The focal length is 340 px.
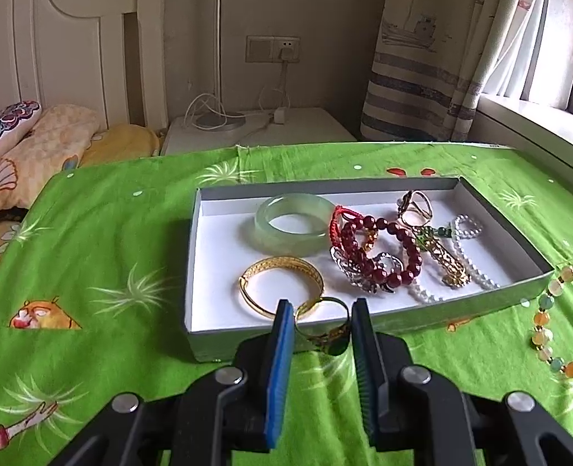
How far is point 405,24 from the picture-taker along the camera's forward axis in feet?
2.357

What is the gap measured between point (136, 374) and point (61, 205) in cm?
25.5

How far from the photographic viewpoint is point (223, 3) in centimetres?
85.8

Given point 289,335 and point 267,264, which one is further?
point 267,264

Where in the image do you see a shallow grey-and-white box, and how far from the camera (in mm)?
[504, 219], 290 mm

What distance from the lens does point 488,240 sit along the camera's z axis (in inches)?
12.00

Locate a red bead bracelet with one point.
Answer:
(381, 250)

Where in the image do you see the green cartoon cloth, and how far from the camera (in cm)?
[101,284], 25.3 cm

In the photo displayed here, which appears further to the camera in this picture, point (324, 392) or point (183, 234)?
point (183, 234)

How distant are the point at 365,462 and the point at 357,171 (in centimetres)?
34.0

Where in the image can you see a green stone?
(328, 334)

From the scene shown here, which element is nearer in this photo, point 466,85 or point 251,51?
point 466,85

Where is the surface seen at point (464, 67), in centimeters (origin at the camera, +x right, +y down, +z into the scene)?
(36.5, -35.0, 59.2)

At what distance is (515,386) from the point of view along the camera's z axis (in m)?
0.179

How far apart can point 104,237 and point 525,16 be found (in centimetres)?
83.1

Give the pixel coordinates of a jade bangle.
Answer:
(294, 221)

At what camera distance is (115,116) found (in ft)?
3.134

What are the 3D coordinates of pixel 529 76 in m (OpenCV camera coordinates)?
(0.601, -0.398, 0.642)

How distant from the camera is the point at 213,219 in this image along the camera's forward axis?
325 mm

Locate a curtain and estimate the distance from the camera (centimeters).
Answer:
[459, 27], 64.6 centimeters

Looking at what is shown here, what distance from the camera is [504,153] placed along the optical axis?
0.515 m

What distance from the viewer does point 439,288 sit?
256 millimetres

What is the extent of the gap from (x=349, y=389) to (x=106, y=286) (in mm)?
200
